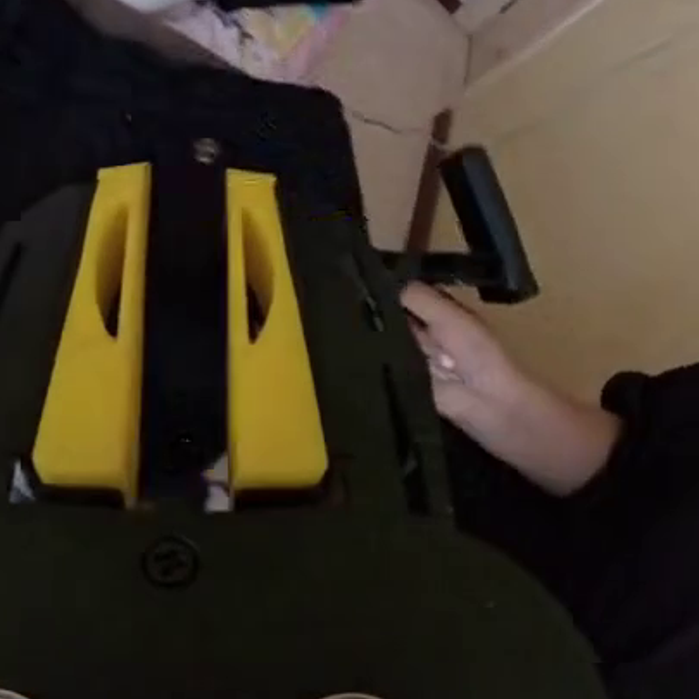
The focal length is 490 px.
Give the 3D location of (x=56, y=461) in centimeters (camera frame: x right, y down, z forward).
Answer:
(-3.9, 1.8, 6.1)

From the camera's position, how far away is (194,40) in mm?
319

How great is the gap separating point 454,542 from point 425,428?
2.1cm

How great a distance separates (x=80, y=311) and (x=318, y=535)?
2.09 inches

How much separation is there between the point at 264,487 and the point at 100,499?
0.023m

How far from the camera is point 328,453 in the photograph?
75 millimetres

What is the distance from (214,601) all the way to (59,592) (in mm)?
17

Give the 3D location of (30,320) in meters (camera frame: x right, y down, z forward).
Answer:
(-0.053, -0.002, 0.071)

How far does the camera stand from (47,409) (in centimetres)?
6.4

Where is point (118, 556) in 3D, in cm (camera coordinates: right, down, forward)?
(-2.4, 2.6, 5.2)

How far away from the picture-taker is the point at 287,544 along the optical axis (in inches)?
2.32

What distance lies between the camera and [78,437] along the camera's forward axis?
64mm

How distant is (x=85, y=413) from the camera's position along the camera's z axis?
0.066 metres

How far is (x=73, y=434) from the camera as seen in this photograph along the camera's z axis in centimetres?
6.4

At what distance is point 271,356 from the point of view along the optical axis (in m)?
0.082

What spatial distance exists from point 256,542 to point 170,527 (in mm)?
10

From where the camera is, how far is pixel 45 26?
0.227 m
